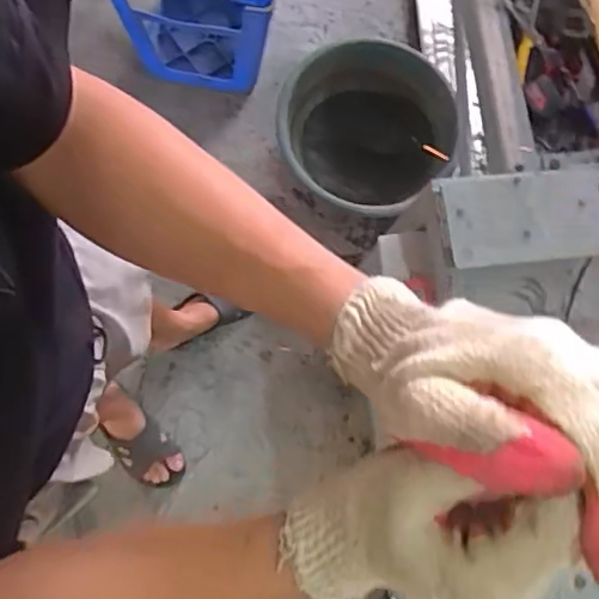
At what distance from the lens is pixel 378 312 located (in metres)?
0.334

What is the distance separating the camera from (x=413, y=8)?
1.655 metres

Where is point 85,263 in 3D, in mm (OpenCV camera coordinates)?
(-223, -40, 727)

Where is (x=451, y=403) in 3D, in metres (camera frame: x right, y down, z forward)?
(0.058, 0.038, 0.268)

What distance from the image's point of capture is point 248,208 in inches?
14.70

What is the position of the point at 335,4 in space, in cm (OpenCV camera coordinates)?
(9.2, -75.5, 167.9)

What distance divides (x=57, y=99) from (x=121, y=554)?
0.784 feet

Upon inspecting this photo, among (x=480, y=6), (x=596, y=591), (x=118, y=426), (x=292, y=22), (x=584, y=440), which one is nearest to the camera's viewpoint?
(x=584, y=440)

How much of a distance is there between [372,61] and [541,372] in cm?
143.8

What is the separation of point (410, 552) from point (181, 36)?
1.452 m

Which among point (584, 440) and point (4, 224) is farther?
point (4, 224)

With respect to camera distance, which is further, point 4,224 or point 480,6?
point 480,6

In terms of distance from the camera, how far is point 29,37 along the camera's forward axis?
32.7 cm

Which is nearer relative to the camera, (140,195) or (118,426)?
(140,195)

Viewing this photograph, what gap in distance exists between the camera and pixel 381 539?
0.988 ft

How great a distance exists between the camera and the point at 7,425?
41.6 centimetres

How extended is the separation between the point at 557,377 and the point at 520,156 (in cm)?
71.4

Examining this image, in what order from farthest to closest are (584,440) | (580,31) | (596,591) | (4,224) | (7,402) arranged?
1. (580,31)
2. (596,591)
3. (7,402)
4. (4,224)
5. (584,440)

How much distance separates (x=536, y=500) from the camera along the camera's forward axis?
0.264m

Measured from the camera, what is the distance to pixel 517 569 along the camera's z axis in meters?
0.266

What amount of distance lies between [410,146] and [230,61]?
0.497 metres

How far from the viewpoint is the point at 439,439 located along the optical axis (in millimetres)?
267

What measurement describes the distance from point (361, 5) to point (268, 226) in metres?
1.497
